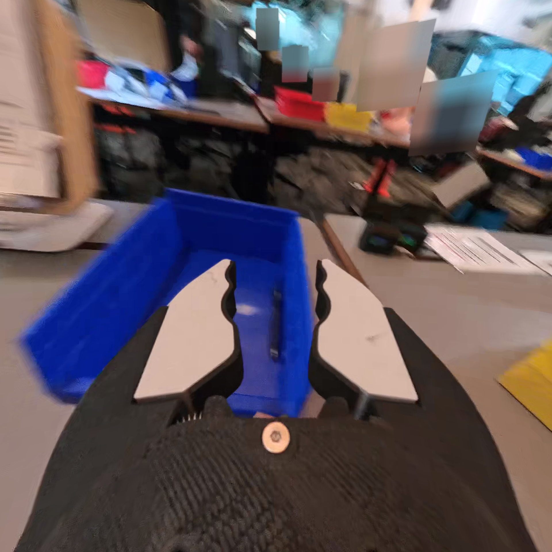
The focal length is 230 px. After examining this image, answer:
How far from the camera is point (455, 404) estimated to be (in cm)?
6.0

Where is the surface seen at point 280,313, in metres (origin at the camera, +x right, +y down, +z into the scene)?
(0.006, 0.056, 0.346)

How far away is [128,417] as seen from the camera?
0.186ft

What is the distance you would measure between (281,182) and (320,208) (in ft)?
1.983

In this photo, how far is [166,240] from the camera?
356mm

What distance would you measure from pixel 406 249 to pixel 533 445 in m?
0.358

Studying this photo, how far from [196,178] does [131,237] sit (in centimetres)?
239.3

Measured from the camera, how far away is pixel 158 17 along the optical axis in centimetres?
107.0

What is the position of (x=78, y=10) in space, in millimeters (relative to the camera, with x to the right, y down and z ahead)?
(-866, -1161, 1013)

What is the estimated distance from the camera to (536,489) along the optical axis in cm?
22.3

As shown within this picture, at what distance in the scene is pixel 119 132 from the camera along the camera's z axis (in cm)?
278.0

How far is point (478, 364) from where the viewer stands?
32.6 centimetres

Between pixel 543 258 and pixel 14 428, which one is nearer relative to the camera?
pixel 14 428

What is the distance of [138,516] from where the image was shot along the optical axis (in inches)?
1.57

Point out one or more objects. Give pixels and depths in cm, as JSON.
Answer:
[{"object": "brown cardboard box", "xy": [44, 104], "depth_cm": 26.8}]

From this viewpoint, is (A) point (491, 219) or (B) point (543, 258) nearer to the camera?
(B) point (543, 258)

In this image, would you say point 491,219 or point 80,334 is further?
point 491,219

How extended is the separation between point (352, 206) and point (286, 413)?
2665 mm
